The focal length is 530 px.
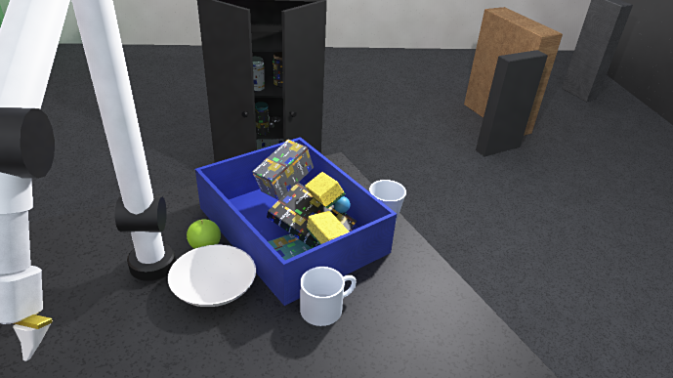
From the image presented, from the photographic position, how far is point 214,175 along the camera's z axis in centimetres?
133.3

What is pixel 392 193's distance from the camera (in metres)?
1.356

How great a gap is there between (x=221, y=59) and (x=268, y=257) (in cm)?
140.7

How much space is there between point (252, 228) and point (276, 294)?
0.151 metres

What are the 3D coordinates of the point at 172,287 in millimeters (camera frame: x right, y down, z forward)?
(-332, 201, 1089)

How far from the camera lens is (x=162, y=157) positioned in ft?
9.301

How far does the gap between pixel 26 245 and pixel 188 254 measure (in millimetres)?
579

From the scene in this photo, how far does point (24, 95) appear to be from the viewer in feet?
1.932

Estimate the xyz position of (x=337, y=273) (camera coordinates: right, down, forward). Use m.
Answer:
(0.002, 0.174, 1.084)

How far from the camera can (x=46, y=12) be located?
64.8 cm

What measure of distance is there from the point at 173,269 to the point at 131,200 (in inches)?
6.90

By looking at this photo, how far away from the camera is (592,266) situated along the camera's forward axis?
2299 millimetres

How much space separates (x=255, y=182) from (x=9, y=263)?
86.0 cm

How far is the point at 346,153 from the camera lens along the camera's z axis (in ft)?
9.739

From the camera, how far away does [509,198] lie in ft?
8.845

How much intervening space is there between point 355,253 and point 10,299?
71.0 cm

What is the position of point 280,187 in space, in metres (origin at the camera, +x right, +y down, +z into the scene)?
(-0.132, -0.004, 1.267)

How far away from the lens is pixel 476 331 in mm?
1076

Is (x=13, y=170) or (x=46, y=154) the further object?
(x=46, y=154)
